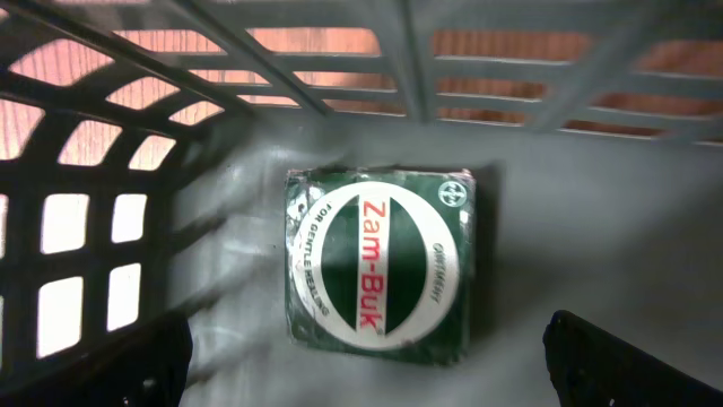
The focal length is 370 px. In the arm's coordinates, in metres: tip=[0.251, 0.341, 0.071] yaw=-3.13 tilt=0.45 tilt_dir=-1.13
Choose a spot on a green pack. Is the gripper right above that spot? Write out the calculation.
Green pack: at (380, 224)
Where the gripper would land: (380, 297)
Offset right in the image ≈ -0.001 m
Offset up in the image ≈ 0.026 m
Image right, in the arm's axes = (cos(yaw), sin(yaw)) = (cos(-3.13), sin(-3.13)) = (-1.000, -0.012)
Image up, in the arm's axes = (-sin(yaw), cos(yaw)) = (0.012, -1.000)
Move = offset right × image right + offset up × image up = -0.001 × (-1.000, -0.012) + 0.026 × (0.012, -1.000) = (0.001, -0.026) m
Target = tip + move = (0.251, 0.341) + (0.001, -0.026) = (0.252, 0.315) m
Length of the move = √(0.001² + (-0.026)²) = 0.026 m
Lined up (within 0.02 m)? 0.026 ≥ 0.02, so no
